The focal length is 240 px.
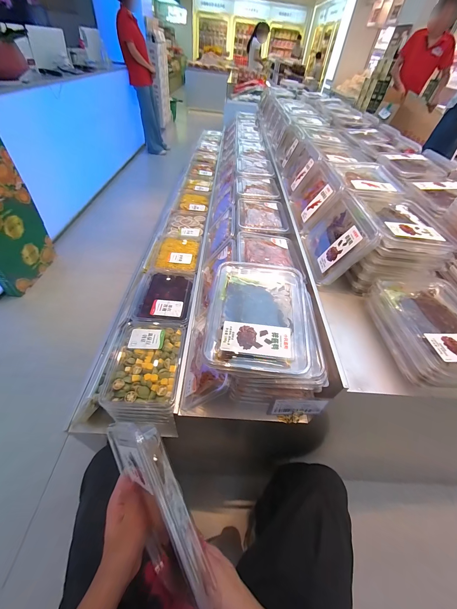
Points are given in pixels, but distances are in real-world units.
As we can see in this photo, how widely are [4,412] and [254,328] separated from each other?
1.480 meters

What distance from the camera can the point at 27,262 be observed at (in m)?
1.435

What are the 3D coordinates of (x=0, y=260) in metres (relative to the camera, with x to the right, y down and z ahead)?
(-1.198, -0.230, 1.267)

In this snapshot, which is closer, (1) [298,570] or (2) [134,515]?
(2) [134,515]

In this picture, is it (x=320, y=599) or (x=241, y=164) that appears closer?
(x=320, y=599)

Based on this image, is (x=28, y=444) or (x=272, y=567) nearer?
(x=272, y=567)

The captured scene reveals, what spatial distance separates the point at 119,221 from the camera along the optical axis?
6.933ft

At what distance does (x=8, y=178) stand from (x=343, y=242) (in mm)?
1724

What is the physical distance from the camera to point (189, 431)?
972 millimetres

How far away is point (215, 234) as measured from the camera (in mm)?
857

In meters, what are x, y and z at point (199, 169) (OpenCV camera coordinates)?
(-0.173, -0.809, 1.440)

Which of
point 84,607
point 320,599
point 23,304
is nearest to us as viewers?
point 84,607

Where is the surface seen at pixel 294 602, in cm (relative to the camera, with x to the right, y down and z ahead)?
(10.2, 46.1, 37.2)

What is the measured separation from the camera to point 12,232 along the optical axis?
1332 millimetres

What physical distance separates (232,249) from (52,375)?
137.8cm

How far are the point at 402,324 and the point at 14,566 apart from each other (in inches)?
49.25

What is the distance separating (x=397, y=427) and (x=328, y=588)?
162.8 cm

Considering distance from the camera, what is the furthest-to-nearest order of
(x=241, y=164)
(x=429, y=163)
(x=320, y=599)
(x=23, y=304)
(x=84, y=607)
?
1. (x=23, y=304)
2. (x=241, y=164)
3. (x=429, y=163)
4. (x=320, y=599)
5. (x=84, y=607)

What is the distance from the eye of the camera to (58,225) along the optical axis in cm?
182.9

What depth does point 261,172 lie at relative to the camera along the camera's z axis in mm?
980

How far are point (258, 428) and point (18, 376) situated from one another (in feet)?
4.204

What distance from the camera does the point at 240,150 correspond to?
1.171 metres

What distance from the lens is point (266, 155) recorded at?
1.128 meters
